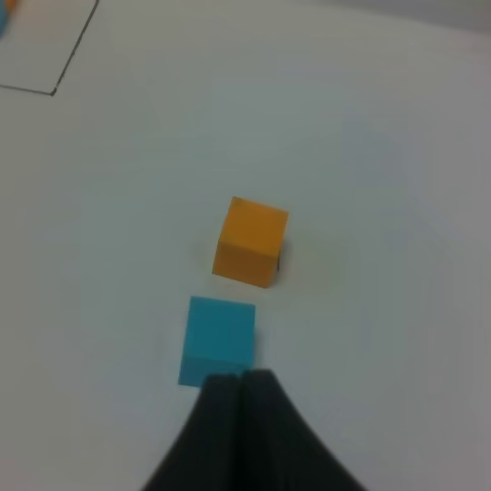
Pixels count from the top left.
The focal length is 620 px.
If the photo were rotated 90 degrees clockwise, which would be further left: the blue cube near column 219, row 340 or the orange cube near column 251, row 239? The blue cube
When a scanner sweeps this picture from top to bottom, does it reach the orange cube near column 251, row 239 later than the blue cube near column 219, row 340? No
